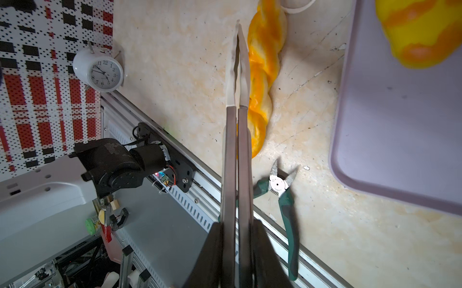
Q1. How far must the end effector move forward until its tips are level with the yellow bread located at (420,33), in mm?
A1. 84 millimetres

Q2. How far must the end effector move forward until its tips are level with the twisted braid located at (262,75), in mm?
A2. 157 millimetres

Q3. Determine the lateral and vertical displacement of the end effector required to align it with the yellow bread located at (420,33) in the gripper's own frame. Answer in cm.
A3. 14.7 centimetres right and 10.2 centimetres up

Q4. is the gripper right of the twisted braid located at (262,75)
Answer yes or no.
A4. no

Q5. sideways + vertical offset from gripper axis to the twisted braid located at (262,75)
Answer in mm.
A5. 39 millimetres right and 65 millimetres up

